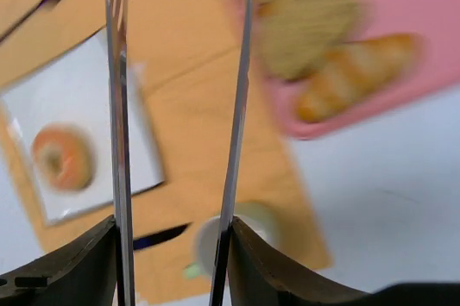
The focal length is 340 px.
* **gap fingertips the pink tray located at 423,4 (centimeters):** 36
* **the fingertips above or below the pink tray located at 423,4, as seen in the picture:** below
